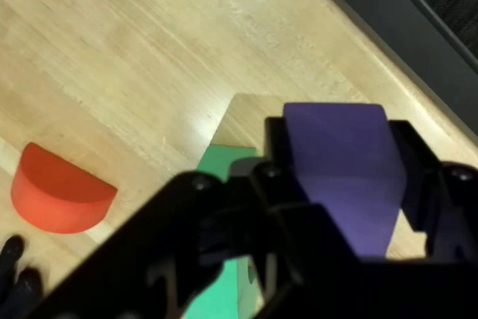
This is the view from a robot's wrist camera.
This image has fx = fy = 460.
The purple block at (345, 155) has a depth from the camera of 5.8 inches.
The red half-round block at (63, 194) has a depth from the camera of 13.7 inches.
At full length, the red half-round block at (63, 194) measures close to 2.9 inches.
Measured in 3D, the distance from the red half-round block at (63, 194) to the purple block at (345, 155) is 10.7 inches.
